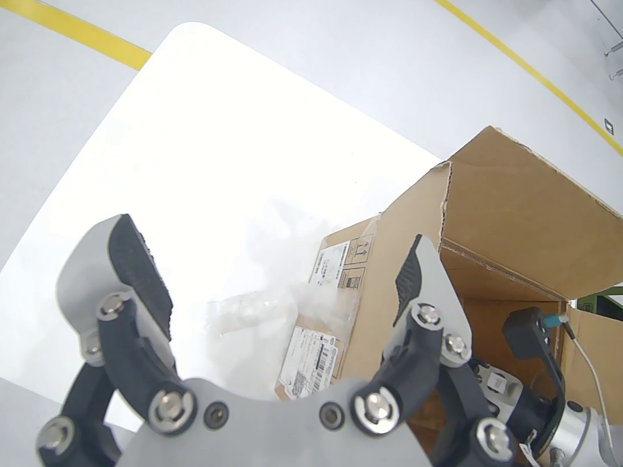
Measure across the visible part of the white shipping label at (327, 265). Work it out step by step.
True size ≈ 5.9 cm
Edges: (322, 285), (334, 245)
Size in the image = √((334 - 322)² + (285 - 245)²) = 42 px
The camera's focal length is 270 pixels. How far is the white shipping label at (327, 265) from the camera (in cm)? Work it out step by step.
Distance from the camera = focal length × true size / size in the image = 270 × 5.9 / 42 = 37.9 cm
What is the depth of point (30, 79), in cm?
92.0
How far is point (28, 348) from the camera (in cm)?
31.3
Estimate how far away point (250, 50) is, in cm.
47.5
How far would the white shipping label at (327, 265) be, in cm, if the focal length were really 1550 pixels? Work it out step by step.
Distance from the camera = focal length × true size / size in the image = 1550 × 5.9 / 42 = 217.7 cm
